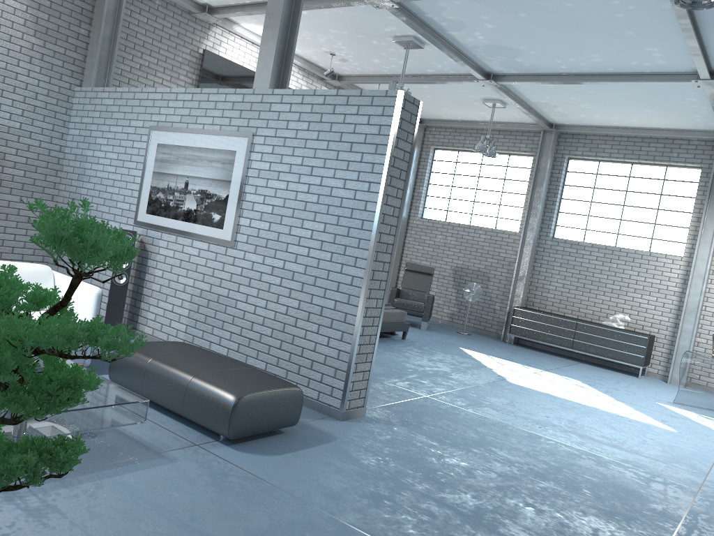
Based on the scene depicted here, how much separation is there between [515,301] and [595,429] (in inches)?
218

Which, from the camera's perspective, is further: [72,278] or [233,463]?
[233,463]

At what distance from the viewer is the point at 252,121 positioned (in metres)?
5.43

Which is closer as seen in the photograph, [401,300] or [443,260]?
[401,300]

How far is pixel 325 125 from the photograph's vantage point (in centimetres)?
494

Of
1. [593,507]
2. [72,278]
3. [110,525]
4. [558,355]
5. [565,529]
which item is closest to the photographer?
[72,278]

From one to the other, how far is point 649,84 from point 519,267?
171 inches

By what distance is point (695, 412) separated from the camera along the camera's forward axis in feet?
25.1

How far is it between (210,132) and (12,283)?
14.7 ft

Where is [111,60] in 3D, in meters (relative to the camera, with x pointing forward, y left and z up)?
(7.17, 2.84, 2.41)

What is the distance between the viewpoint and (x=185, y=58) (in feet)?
27.1

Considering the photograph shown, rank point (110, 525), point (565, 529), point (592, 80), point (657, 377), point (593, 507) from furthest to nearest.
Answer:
point (657, 377), point (592, 80), point (593, 507), point (565, 529), point (110, 525)

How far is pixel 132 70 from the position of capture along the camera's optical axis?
7.68 metres

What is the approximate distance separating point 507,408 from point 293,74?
6426 mm

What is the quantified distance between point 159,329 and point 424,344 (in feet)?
14.3

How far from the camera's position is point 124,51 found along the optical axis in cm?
755

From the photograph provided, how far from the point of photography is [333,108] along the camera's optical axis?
490 centimetres

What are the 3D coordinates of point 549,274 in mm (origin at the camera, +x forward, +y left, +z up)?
(11164, -3481, -120)

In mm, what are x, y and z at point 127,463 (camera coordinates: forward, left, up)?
(3243, 1205, -1022)

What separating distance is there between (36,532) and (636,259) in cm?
994

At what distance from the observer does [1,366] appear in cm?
120

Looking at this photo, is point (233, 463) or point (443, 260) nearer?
point (233, 463)

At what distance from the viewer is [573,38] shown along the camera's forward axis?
693cm
